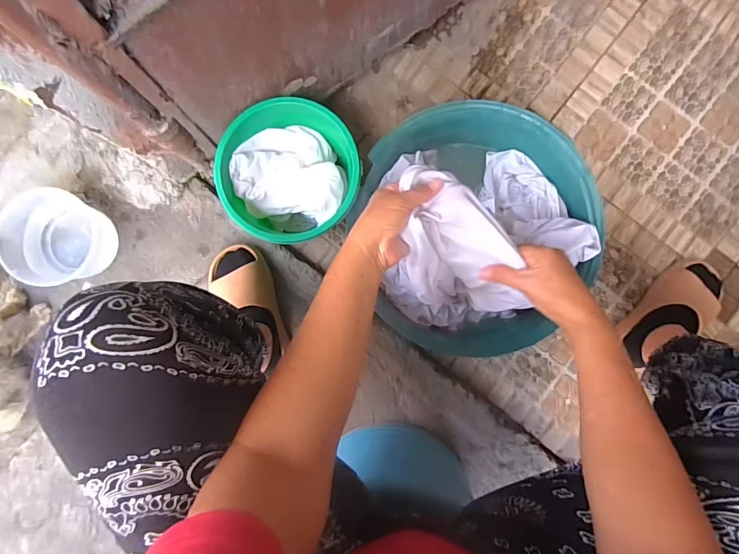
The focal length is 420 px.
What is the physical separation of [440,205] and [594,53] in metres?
0.530

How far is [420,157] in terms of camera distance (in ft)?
2.200

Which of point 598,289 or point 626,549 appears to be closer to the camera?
point 626,549

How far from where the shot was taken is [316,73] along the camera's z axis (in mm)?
596

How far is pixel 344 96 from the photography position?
0.723 metres

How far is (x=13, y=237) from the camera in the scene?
0.631 meters

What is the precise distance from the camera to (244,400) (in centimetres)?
32.2

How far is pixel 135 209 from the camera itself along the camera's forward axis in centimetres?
69.5

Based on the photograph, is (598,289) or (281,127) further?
(598,289)

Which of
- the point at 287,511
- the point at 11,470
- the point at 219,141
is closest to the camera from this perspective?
the point at 287,511

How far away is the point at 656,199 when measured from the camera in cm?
71.2

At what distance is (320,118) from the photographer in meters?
0.581

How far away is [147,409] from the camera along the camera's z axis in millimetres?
261

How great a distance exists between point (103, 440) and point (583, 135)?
2.576ft

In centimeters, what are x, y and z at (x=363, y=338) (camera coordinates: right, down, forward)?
(-0.6, 5.6, 37.5)

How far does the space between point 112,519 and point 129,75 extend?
38.7 centimetres

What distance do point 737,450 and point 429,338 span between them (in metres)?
0.404

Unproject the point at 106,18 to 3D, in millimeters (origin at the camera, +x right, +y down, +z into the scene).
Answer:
(-213, -209, 333)

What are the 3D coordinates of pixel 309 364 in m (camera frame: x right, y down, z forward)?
(-0.049, 0.071, 0.333)

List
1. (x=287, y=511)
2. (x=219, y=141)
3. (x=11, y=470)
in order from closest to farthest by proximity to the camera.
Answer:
(x=287, y=511) < (x=219, y=141) < (x=11, y=470)

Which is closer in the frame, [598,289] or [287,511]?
[287,511]

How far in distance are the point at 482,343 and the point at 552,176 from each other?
0.286 metres

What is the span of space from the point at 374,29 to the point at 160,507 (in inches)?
24.14
